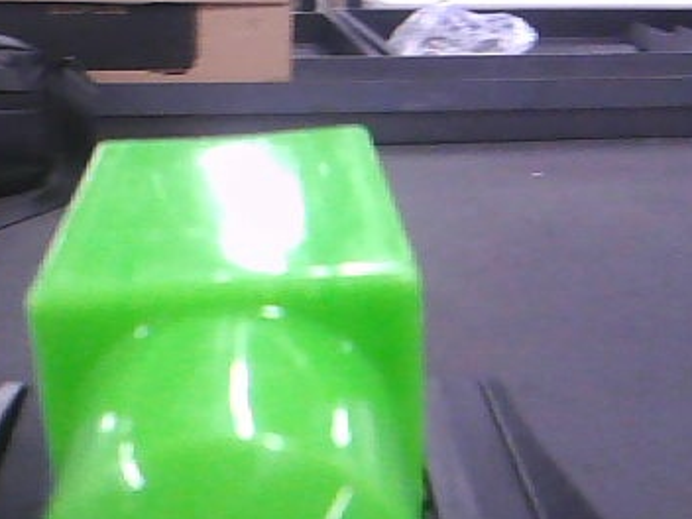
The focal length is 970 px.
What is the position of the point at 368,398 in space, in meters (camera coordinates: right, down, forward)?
(0.002, 0.013, 0.092)

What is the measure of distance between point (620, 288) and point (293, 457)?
760 millimetres

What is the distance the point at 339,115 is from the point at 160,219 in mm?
971

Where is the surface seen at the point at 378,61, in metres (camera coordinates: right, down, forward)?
(0.043, -0.257, 1.259)

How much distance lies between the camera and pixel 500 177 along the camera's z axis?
102.7 cm

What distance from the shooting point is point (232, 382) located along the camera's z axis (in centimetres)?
8.7

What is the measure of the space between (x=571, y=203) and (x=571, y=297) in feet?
0.692

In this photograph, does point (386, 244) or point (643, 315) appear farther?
point (643, 315)

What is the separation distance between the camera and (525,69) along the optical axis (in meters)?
1.349

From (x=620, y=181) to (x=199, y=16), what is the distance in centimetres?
46.8

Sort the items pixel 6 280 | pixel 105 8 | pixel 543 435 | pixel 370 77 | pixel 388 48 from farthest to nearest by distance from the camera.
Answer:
1. pixel 388 48
2. pixel 370 77
3. pixel 105 8
4. pixel 6 280
5. pixel 543 435

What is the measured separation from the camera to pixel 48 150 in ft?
2.904

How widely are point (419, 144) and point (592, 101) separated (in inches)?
8.00

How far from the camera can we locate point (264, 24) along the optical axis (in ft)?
3.370

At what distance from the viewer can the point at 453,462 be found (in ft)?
0.332

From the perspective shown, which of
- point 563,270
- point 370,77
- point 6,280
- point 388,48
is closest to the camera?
point 6,280

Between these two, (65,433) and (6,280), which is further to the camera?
(6,280)

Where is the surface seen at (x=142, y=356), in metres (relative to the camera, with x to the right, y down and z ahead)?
(-0.019, 0.009, 0.091)

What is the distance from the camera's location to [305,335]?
9.4 centimetres

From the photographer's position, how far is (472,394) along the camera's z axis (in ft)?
0.375

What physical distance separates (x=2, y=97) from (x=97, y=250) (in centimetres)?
81.8

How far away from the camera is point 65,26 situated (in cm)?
97.0
